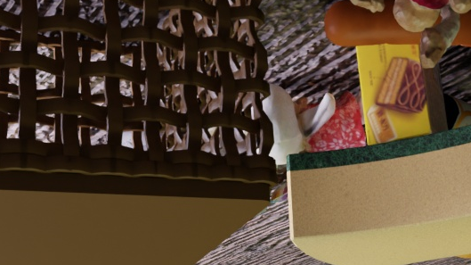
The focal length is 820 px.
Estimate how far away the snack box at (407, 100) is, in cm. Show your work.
Opposite edges: (392, 44), (406, 138)
Real span ≈ 8.8 cm
Span in the image = √((406 - 392)² + (138 - 44)²) = 95 px
Distance from the camera = focal length × real span / span in the image = 820 × 8.8 / 95 = 76.0 cm
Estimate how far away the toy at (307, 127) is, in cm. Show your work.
Opposite edges: (262, 110), (360, 110)
Real span ≈ 9.8 cm
Span in the image = 360 - 262 = 98 px
Distance from the camera = focal length × real span / span in the image = 820 × 9.8 / 98 = 82.0 cm
